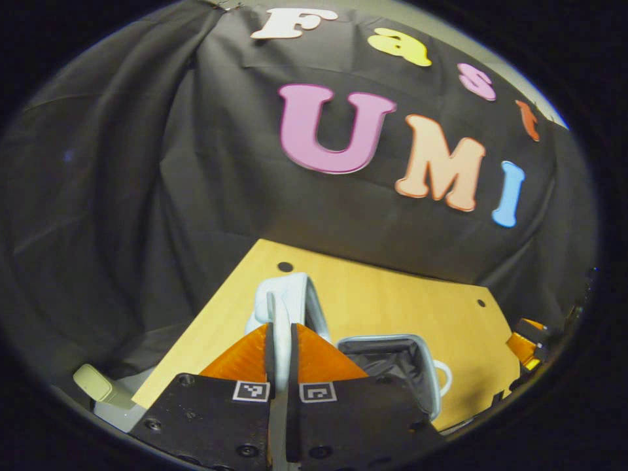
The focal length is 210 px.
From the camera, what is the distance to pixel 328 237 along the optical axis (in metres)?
0.719

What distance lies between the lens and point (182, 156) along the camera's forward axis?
0.562m

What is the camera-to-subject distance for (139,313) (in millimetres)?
545

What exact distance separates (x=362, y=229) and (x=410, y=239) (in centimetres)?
18.2

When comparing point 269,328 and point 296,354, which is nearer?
point 296,354

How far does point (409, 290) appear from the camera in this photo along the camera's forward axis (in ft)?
2.118

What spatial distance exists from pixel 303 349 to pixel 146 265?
76.6cm

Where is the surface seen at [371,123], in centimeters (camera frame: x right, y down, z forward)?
(17.1, -35.1, 49.0)

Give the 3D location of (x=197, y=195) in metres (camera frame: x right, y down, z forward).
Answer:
(-0.413, -0.165, 0.653)

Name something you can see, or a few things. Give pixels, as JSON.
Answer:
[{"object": "suitcase lid", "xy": [293, 297]}, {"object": "pale green box", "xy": [93, 386]}]

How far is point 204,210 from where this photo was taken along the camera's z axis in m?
0.689

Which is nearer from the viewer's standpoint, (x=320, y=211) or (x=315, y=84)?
(x=315, y=84)

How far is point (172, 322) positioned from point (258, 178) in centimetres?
82.0

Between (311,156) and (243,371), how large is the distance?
1.972ft

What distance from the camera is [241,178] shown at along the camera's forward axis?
25.08 inches

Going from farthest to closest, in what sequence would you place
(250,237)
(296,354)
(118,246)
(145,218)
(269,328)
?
(250,237) → (145,218) → (118,246) → (269,328) → (296,354)

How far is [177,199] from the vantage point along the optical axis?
2.049 ft

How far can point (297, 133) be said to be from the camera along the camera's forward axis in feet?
1.764
